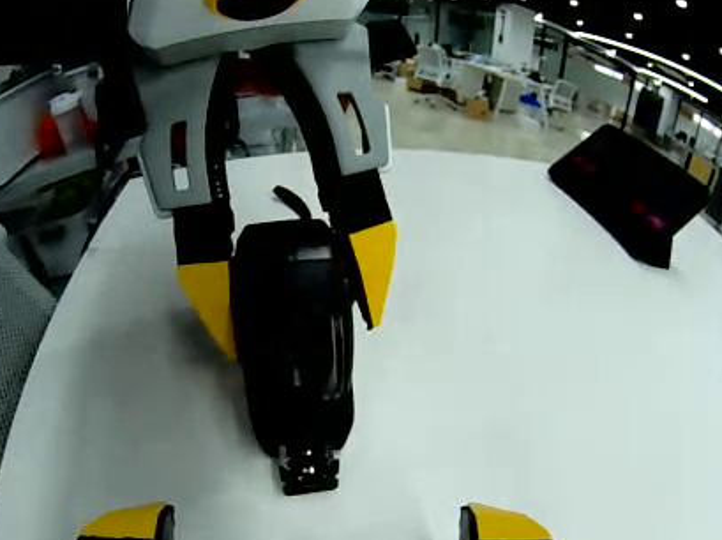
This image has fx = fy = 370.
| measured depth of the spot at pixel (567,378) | 0.195 metres |
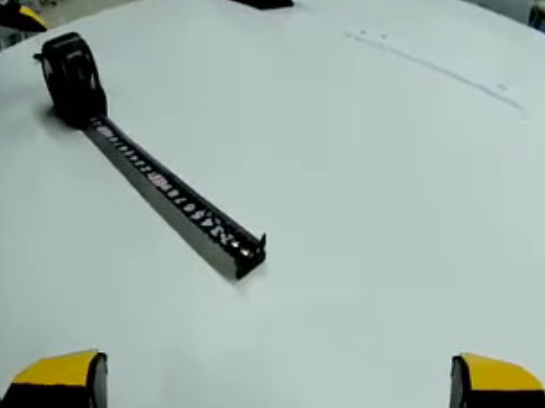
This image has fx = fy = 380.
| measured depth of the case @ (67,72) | 0.322 metres |
